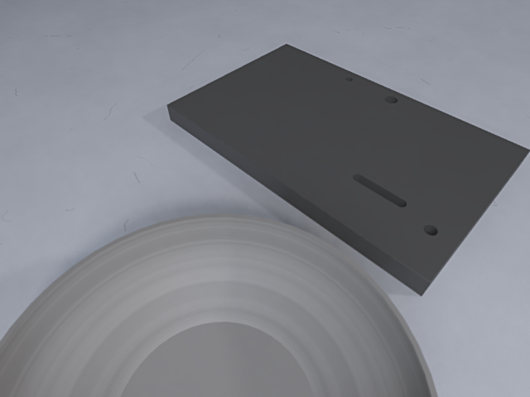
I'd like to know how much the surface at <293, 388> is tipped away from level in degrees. Around 0 degrees
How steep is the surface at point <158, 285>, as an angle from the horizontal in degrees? Around 44 degrees
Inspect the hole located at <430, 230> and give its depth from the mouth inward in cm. Around 0.5 cm
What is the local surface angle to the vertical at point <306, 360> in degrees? Around 61 degrees
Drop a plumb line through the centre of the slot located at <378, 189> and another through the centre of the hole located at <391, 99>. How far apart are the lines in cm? Around 9.3 cm
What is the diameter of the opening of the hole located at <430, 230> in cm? Around 0.7 cm
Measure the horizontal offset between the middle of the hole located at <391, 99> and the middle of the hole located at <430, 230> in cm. Around 11.8 cm
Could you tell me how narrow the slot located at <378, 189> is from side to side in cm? Around 0.6 cm
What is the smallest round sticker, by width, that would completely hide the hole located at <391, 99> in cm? Around 0.9 cm
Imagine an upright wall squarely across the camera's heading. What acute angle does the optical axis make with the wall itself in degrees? Around 41 degrees
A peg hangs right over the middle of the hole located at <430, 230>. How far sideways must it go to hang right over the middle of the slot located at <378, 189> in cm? Around 3.5 cm
